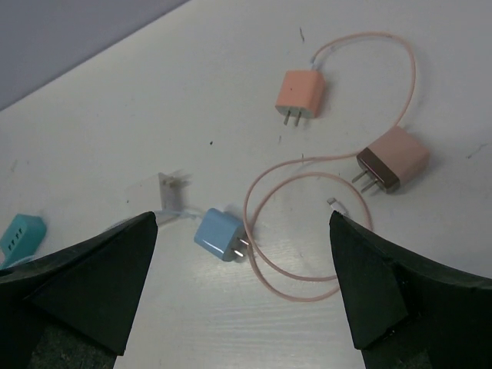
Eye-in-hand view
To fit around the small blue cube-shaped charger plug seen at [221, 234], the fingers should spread 2 inches.
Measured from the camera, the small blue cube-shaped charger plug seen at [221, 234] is 12 inches away.
